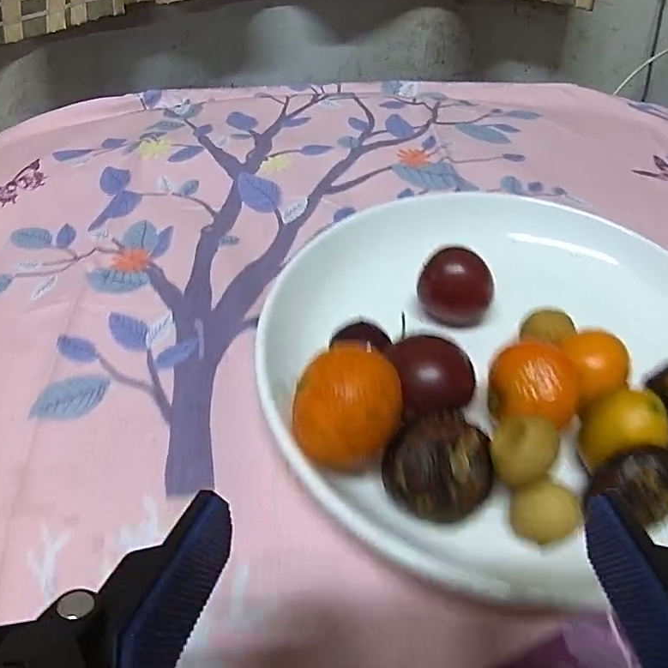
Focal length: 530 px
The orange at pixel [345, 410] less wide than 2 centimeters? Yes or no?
No

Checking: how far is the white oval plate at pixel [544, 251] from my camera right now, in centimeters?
31.5 centimeters

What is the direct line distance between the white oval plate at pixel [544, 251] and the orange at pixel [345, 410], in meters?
0.193 meters

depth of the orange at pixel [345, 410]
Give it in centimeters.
17.7 centimeters

